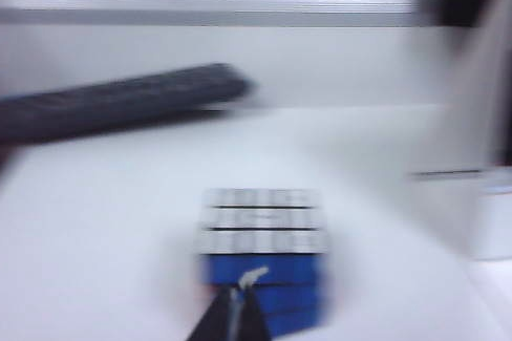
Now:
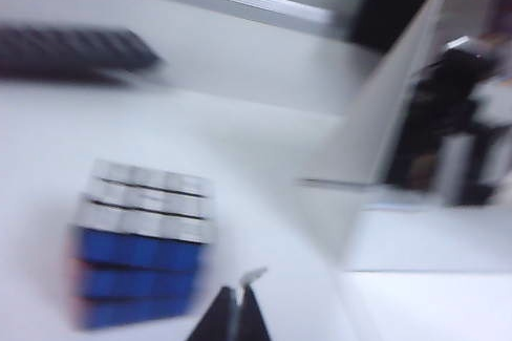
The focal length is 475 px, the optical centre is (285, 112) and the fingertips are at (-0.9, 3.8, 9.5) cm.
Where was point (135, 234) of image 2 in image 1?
[251, 253]
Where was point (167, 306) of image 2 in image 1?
[297, 320]
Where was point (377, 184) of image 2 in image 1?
[492, 166]
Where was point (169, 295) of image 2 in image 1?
[295, 308]
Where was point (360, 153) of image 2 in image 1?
[467, 137]
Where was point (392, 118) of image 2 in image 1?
[493, 92]
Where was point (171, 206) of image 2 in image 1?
[280, 221]
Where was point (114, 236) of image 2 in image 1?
[233, 258]
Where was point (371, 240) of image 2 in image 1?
[501, 226]
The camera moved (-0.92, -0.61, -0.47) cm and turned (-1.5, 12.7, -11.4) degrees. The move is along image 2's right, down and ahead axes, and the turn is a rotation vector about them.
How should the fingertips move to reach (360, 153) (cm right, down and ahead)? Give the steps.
In image 1: (467, 137)
Lens distortion: small, but the point shifts too little to triangulate reliably
Estimated depth ≈ 34.2 cm
Right of the camera = (x − centre x) × depth / focal length = (360 − 285) × 34.2 / 475 = 5.4 cm
Down from the camera = (y − centre y) × depth / focal length = (153 − 112) × 34.2 / 475 = 3.0 cm
Offset = (right, down, depth) − fingertips = (5.4, 3.0, 34.2) − (-0.9, 3.8, 9.5) = (6.3, -0.8, 24.7) cm
Is that point where the fingertips would close? no
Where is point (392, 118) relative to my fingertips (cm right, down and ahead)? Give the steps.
In image 1: (493, 92)
Lens distortion: small, but the point shifts too little to triangulate reliably
Estimated depth ≈ 31.2 cm
Right of the camera = (x − centre x) × depth / focal length = (392 − 285) × 31.2 / 475 = 7.0 cm
Down from the camera = (y − centre y) × depth / focal length = (118 − 112) × 31.2 / 475 = 0.4 cm
Offset = (right, down, depth) − fingertips = (7.0, 0.4, 31.2) − (-0.9, 3.8, 9.5) = (7.9, -3.4, 21.7) cm
Is that point where the fingertips would close? no
